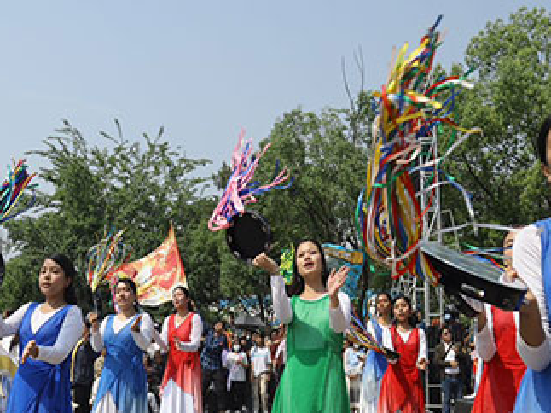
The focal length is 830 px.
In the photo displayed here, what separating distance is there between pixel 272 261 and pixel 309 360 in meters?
0.87

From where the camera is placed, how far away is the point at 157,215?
1084 inches

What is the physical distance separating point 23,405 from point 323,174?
88.1 feet

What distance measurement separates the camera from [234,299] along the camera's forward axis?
3350 cm

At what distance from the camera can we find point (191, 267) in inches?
1149

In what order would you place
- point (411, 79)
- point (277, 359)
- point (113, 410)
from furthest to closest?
point (277, 359)
point (113, 410)
point (411, 79)

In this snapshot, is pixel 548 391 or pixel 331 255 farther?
pixel 331 255

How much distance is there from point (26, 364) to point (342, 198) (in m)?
25.9

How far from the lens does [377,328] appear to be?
9875 millimetres

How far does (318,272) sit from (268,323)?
30.9m

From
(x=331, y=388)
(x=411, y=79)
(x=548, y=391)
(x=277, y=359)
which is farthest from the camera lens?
(x=277, y=359)

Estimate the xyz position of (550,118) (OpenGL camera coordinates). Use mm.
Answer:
(980, 311, -3040)

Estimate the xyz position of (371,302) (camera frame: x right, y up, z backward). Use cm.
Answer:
(127, -129, -1106)

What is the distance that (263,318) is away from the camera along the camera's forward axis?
34689 millimetres

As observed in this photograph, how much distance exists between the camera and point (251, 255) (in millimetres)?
5649

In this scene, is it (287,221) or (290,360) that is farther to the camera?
(287,221)

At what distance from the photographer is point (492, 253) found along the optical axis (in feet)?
10.7

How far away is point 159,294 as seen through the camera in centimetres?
1968

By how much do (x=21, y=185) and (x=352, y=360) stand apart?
38.1ft

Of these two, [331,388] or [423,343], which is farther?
[423,343]

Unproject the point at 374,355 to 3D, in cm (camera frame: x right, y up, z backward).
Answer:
(128, -194, -1072)

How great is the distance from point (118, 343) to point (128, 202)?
61.5ft

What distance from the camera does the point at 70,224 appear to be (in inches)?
1049
